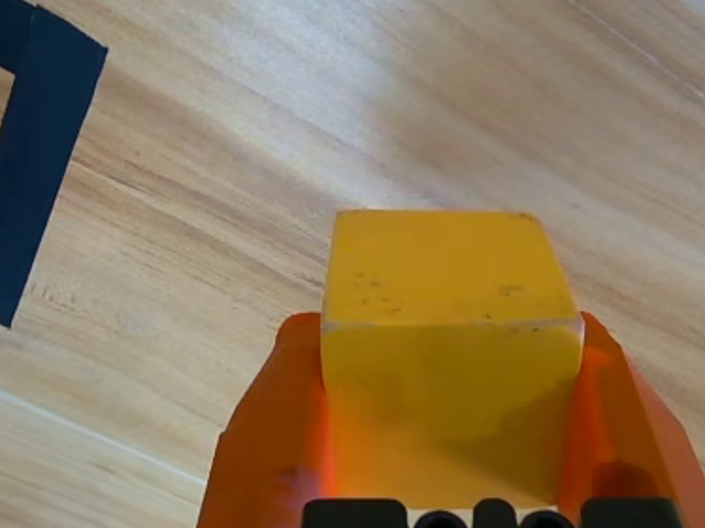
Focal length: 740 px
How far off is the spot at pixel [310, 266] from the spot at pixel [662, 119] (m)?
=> 0.106 m
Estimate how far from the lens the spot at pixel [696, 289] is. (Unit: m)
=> 0.209 m
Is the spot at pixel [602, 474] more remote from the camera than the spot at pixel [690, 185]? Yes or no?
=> no
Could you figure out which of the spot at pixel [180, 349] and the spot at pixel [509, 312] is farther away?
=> the spot at pixel [180, 349]
